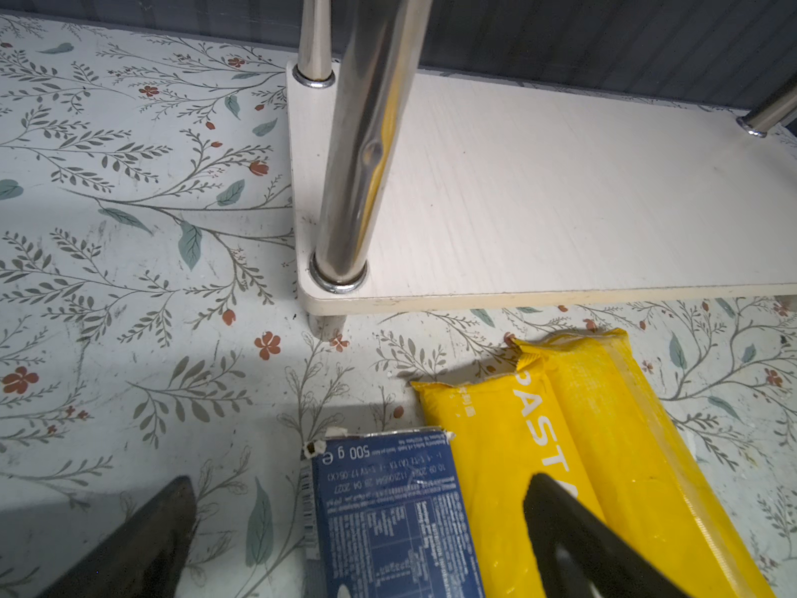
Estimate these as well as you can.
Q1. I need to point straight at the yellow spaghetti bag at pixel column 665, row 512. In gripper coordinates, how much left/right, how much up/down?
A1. Right 6.5 inches, down 3.5 inches

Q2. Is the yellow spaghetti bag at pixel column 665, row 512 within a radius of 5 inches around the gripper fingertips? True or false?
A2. False

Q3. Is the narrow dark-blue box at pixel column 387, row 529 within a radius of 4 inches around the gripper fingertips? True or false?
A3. True

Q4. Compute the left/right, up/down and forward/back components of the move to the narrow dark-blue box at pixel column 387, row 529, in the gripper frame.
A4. Right 0.5 inches, down 2.5 inches, forward 1.1 inches

